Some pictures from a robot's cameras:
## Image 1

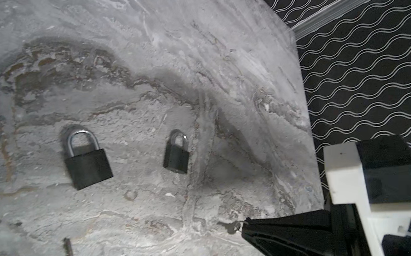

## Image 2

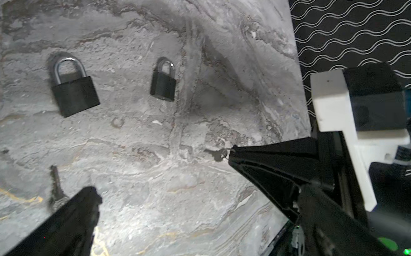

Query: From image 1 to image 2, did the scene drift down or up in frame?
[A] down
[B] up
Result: B
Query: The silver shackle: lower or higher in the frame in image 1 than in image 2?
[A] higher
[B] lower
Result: B
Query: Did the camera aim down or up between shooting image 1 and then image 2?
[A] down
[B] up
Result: A
